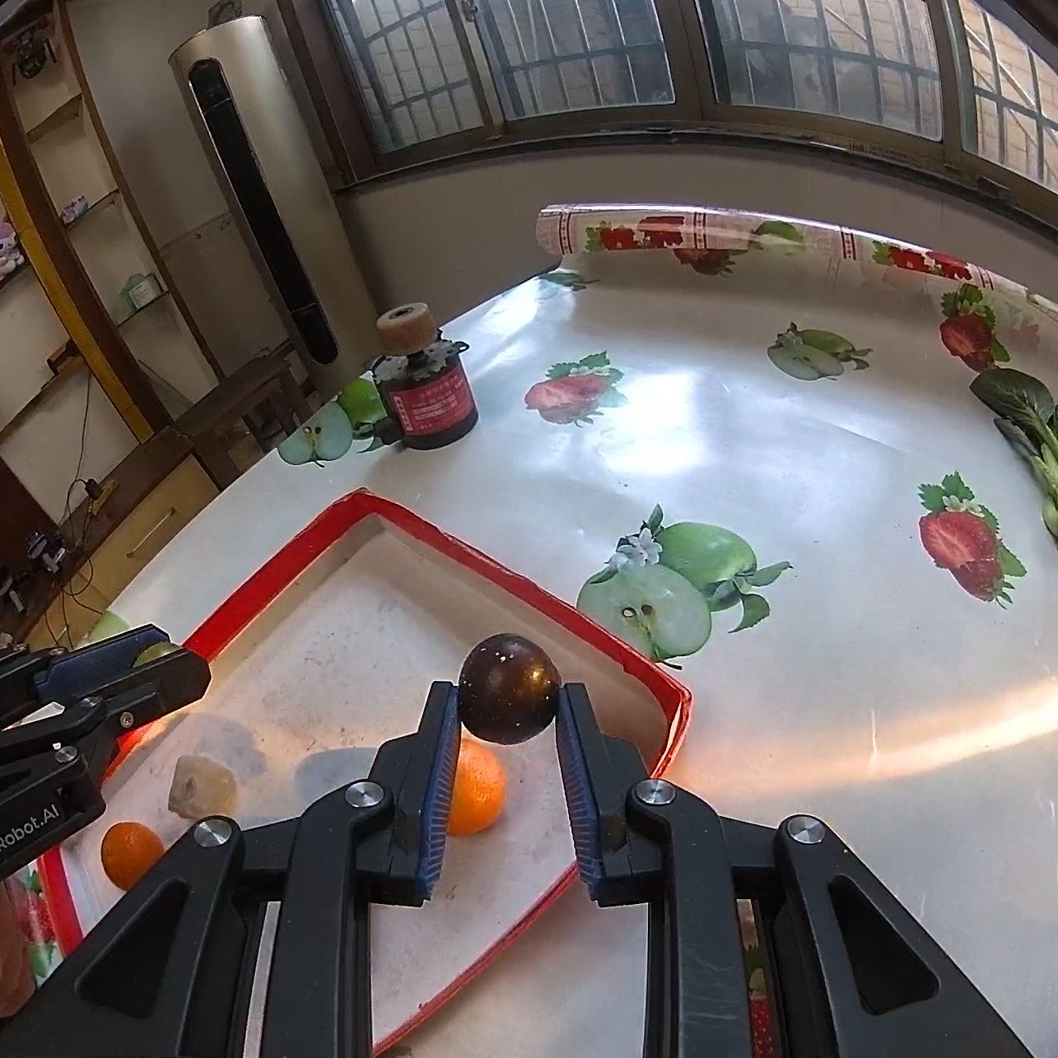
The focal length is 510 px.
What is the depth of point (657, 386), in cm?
31.6
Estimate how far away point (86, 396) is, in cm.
134.7
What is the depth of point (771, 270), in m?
0.356
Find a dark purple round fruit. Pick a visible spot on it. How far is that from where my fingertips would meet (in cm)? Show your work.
Where the fingertips would meet: at (508, 706), depth ≈ 12.9 cm
Dark purple round fruit: at (510, 688), depth ≈ 11.9 cm
Forward = object depth - fingertip depth = 11.9 - 12.9 = -1.0 cm
Right of the fingertips ≈ 0.0 cm
Down from the fingertips ≈ -0.8 cm
Distance = √(forward² + right² + down²) = √((-1.0)² + 0.0² + (-0.8)²) = 1.3 cm
